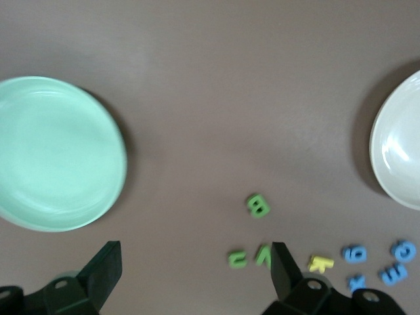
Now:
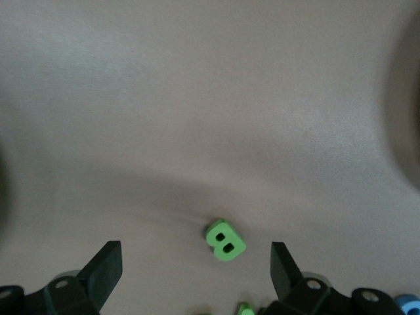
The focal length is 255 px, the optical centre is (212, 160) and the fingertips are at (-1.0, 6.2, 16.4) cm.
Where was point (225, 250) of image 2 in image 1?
[257, 212]
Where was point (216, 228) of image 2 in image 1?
[253, 198]
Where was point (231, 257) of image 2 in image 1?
[261, 216]
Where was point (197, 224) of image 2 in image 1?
[241, 196]
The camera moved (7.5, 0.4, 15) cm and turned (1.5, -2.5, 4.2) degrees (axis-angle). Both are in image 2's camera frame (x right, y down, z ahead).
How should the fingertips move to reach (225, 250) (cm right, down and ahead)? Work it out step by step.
Match in image 1: (257, 212)
Lens distortion: small
Corrected for the turn = (257, 212) rotated by (-1.5, 2.5, -4.2) degrees = (273, 216)
Shift in x = 273 - 225 = 48 px
Pixels from centre = 273 - 212 = 61 px
Depth = (focal length * move right - pixels from centre * move ahead) / shift = (255 * 7.5 - 61 * 15) / 48 = (1912.5 - 915) / 48 = 997.5 / 48 = 20.8 cm
Right of the camera = (x - centre x) * depth / focal length = (225 - 212) * 20.8 / 255 = 1.1 cm
Down from the camera = (y - centre y) * depth / focal length = (250 - 160) * 20.8 / 255 = 7.3 cm
From the fingertips = (right, down, depth) - fingertips = (1.1, 7.3, 20.8) - (-1.0, 6.2, 16.4) = (2.1, 1.1, 4.4) cm
Is that point where the fingertips would close? no
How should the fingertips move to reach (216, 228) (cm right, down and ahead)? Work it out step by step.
Match in image 1: (253, 198)
Lens distortion: small
Corrected for the turn = (253, 198) rotated by (-1.5, 2.5, -4.2) degrees = (268, 202)
Shift in x = 268 - 216 = 52 px
Pixels from centre = 268 - 212 = 56 px
Depth = (focal length * move right - pixels from centre * move ahead) / shift = (255 * 7.5 - 56 * 15) / 52 = (1912.5 - 840) / 52 = 1072.5 / 52 = 20.6 cm
Right of the camera = (x - centre x) * depth / focal length = (216 - 212) * 20.6 / 255 = 0.3 cm
Down from the camera = (y - centre y) * depth / focal length = (228 - 160) * 20.6 / 255 = 5.5 cm
From the fingertips = (right, down, depth) - fingertips = (0.3, 5.5, 20.6) - (-1.0, 6.2, 16.4) = (1.3, -0.7, 4.2) cm
Is that point where the fingertips would close? no
